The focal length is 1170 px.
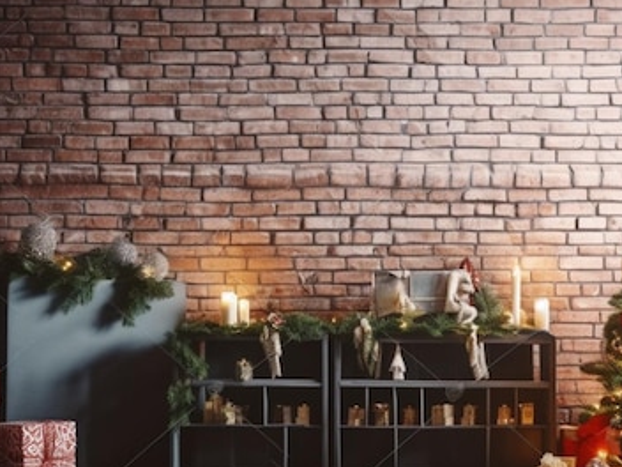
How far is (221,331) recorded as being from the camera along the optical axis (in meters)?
6.20

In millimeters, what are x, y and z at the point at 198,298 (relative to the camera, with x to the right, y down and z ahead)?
(-643, 371, 6811)

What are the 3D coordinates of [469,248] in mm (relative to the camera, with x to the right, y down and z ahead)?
(906, 86, 6675)

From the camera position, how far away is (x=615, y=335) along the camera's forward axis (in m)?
5.66

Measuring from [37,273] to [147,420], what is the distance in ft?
3.18

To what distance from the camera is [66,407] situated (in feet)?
20.7

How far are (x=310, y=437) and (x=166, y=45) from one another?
242 centimetres

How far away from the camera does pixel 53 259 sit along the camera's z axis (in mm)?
6510

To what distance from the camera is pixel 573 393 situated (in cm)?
659

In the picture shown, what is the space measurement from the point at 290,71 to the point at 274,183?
2.16 feet

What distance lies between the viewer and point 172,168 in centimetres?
688

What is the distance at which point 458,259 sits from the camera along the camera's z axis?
667 cm

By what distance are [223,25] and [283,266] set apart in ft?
4.75

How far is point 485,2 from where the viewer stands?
6.79 meters

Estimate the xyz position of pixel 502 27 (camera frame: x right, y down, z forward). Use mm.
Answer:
(1113, -1198, 6765)

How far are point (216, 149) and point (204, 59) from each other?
534mm

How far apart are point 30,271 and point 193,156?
117cm

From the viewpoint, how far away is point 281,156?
6.83 meters
